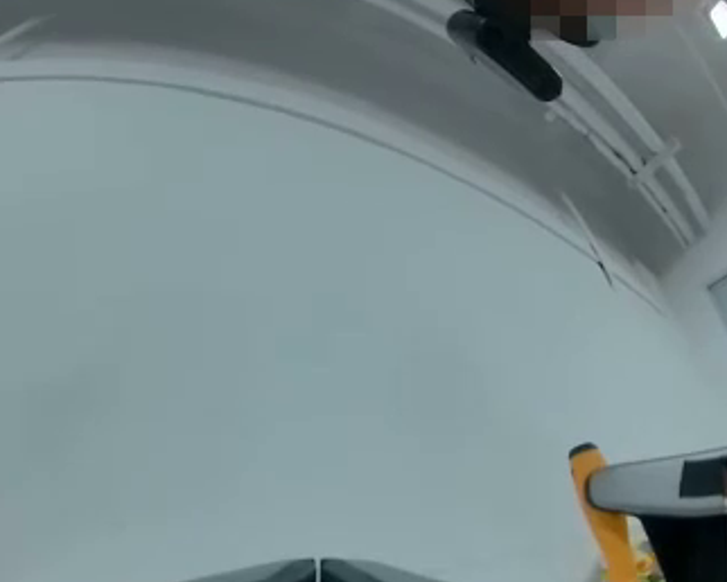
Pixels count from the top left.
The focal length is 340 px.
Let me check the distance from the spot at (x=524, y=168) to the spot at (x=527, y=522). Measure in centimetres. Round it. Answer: 186 centimetres
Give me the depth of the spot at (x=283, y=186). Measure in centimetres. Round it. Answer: 69 centimetres
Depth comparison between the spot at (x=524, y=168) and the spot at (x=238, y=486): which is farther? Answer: The spot at (x=524, y=168)
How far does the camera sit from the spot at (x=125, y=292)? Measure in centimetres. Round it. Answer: 39 centimetres
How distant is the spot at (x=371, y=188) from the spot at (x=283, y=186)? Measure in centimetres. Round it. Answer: 23 centimetres
